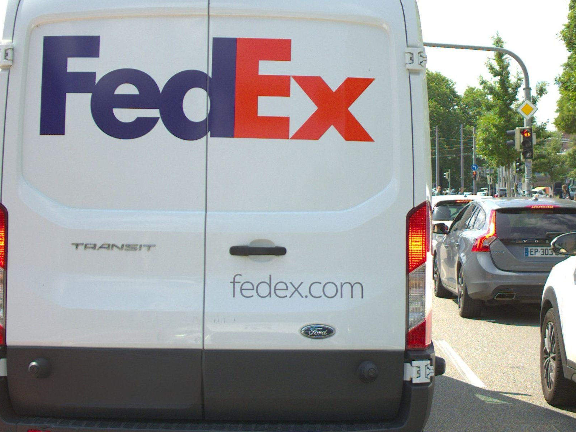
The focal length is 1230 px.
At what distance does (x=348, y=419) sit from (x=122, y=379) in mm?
958

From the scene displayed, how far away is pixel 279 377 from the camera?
5066 mm

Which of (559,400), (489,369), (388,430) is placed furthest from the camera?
(489,369)

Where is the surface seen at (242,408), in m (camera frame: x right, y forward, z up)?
(-0.19, 5.11, -0.79)

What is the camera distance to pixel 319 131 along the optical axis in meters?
5.21

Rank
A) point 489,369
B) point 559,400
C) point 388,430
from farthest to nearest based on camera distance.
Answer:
point 489,369, point 559,400, point 388,430

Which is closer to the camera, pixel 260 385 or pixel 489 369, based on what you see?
pixel 260 385

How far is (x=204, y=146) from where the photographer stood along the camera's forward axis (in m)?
5.19

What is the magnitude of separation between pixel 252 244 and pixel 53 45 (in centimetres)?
122

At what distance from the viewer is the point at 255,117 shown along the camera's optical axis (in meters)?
5.20

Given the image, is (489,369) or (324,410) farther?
(489,369)

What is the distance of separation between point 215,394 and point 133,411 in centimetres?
35

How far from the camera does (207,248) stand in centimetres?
516

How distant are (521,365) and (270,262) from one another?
641 centimetres

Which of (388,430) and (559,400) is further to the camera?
(559,400)

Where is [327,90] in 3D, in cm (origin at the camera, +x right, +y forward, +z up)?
(17, 520, 53)

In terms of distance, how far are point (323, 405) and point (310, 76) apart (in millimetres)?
1370

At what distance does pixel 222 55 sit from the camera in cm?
521

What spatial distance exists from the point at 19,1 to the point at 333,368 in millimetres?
2046

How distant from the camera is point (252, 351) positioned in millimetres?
5130

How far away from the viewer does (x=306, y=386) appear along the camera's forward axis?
16.8 ft

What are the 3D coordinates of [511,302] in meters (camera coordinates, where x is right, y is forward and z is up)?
(2.59, 14.32, -0.99)

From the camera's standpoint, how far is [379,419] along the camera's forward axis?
5.18 m
